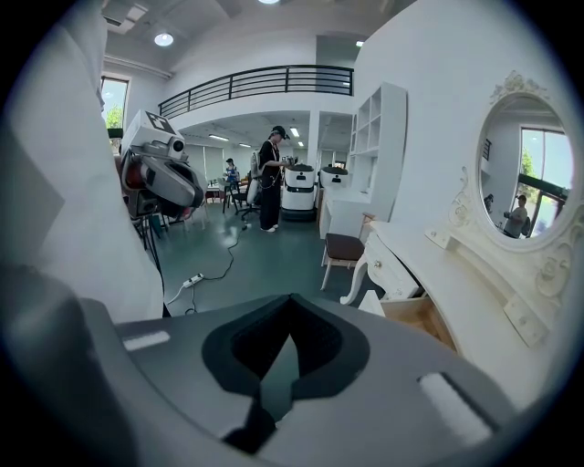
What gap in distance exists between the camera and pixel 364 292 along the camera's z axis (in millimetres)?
1199

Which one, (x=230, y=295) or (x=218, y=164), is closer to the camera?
(x=230, y=295)

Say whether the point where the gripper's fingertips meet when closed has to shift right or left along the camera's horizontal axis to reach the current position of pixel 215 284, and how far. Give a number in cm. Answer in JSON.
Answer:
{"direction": "left", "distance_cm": 74.3}

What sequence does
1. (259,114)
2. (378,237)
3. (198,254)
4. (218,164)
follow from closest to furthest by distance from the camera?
1. (378,237)
2. (198,254)
3. (259,114)
4. (218,164)

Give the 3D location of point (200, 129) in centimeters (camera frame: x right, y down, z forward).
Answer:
(-316.1, -345.5, 364.3)

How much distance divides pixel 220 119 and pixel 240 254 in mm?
3897

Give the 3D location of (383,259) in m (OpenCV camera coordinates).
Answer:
(0.405, 0.132, 0.535)

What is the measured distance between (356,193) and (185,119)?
534.0 cm

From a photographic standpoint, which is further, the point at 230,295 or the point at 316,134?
the point at 316,134

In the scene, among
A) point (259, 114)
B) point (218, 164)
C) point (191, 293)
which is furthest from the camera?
point (218, 164)

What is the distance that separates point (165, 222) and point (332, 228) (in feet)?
10.340

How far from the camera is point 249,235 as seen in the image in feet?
7.009

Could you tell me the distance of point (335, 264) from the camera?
1.548 m

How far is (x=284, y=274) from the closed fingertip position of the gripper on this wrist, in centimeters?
138.0

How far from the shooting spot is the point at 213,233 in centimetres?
215.1

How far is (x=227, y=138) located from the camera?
4156 mm

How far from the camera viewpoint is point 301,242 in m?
2.026

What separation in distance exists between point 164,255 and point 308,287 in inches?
76.13

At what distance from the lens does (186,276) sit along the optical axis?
48.66 inches

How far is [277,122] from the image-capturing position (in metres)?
3.761

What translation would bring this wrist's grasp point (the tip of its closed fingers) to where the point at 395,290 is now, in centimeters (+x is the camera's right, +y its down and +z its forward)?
(40.4, 18.0, 32.2)

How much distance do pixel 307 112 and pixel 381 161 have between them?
2859mm

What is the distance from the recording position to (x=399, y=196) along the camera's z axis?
3.636 feet

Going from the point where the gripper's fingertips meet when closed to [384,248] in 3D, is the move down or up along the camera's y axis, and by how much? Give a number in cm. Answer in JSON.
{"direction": "down", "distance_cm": 3.6}

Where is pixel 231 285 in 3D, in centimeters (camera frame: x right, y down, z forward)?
(-58.2, 54.6, 121.8)

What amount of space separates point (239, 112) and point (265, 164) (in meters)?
2.572

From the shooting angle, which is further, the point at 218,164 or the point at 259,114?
the point at 218,164
